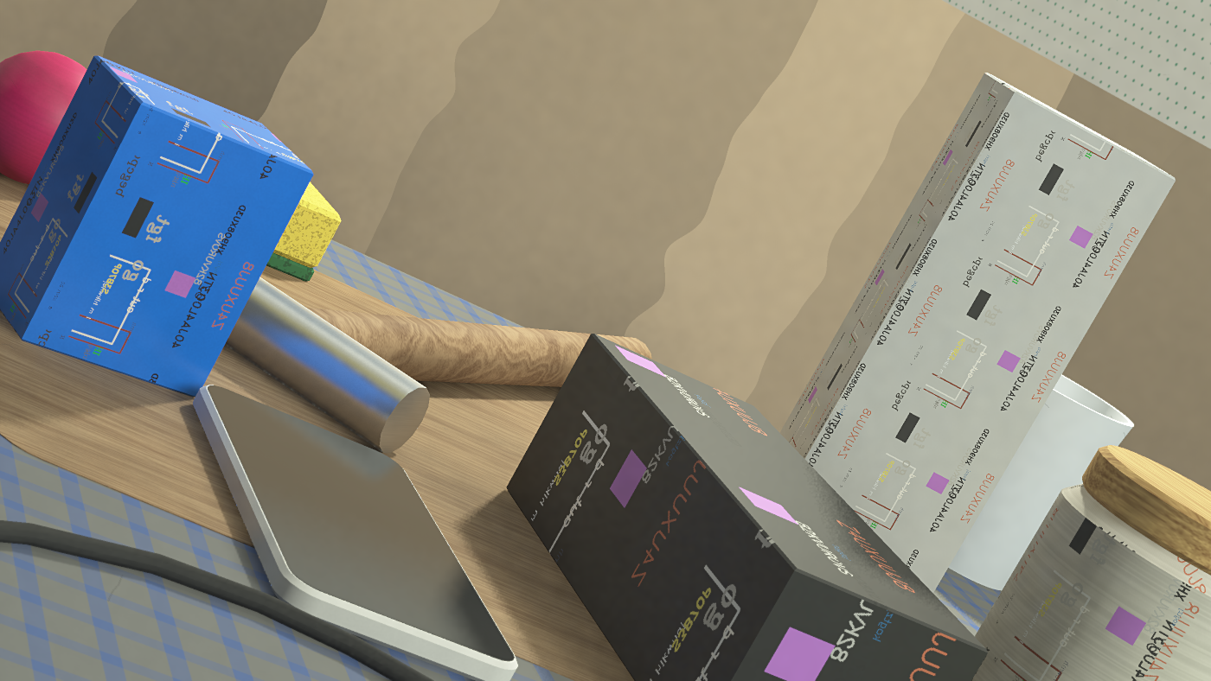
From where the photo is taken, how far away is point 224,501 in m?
0.77

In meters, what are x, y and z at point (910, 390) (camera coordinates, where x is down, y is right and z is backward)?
(0.019, 0.118, -1.008)

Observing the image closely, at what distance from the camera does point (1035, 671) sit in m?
0.83

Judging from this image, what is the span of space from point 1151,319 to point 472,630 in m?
0.96

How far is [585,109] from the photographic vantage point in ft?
4.82

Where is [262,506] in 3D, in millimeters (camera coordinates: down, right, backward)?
(48, -99, -750)

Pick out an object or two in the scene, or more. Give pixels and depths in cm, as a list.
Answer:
- box [971, 319]: 100.3 cm

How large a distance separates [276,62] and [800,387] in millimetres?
378

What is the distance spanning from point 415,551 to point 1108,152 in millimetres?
349

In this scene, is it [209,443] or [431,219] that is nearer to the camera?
[209,443]

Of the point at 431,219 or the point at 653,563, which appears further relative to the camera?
the point at 431,219

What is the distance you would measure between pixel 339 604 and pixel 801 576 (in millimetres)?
136

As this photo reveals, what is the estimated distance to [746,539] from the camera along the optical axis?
78.0 centimetres

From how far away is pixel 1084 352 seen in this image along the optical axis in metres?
1.61

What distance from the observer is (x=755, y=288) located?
153.5 centimetres

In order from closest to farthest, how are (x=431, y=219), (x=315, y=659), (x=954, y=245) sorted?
(x=315, y=659) → (x=954, y=245) → (x=431, y=219)

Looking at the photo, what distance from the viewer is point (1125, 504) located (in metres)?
0.82

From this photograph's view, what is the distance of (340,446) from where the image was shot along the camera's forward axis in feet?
2.79
